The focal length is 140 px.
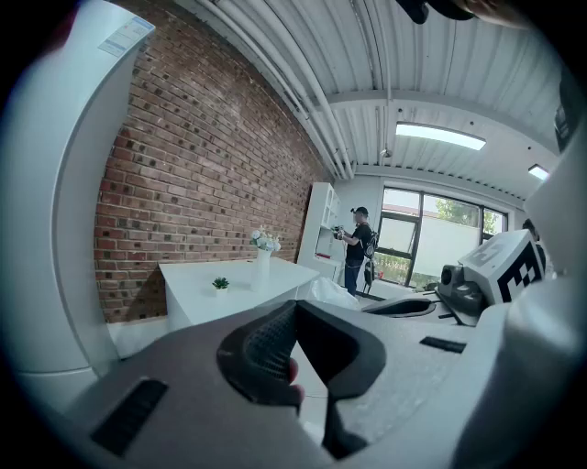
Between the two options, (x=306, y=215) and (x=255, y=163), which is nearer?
(x=255, y=163)

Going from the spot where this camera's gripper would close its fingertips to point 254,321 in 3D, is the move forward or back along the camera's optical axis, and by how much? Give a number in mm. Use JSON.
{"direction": "back", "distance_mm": 41}

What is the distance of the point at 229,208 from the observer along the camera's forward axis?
1.07 metres

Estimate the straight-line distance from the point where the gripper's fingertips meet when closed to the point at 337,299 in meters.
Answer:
0.05

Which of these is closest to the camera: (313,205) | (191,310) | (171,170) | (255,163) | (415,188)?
(191,310)

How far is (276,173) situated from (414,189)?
3.23m

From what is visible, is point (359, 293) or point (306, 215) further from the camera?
point (359, 293)

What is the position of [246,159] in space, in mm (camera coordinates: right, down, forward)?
(-428, -644, 1096)

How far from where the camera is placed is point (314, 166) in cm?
223.7

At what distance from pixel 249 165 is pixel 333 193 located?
161.9 centimetres

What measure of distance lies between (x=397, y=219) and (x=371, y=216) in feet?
2.22

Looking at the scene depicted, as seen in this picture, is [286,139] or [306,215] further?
[306,215]

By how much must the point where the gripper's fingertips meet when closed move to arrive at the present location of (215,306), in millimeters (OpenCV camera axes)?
(-336, 252, 380)

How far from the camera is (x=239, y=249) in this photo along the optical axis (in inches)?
48.76

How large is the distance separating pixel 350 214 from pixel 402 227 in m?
1.30

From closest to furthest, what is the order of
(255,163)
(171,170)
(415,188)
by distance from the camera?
(171,170)
(255,163)
(415,188)

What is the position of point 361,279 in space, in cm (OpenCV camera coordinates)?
(146.3, 103.1, 279.0)

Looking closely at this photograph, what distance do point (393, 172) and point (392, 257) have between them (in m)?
1.96

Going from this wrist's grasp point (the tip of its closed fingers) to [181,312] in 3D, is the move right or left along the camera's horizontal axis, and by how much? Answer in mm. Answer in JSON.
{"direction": "left", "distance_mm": 456}

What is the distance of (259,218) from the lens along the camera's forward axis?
138.4 centimetres

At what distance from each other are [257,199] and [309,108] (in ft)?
4.33

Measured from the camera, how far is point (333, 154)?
223.3cm

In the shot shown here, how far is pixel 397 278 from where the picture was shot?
277.5 centimetres

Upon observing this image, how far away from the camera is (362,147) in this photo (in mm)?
2342

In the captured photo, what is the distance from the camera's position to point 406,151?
193.0 cm

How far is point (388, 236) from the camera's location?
9.640 ft

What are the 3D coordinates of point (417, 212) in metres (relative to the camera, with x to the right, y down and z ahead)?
(2.863, -0.471, 2.604)
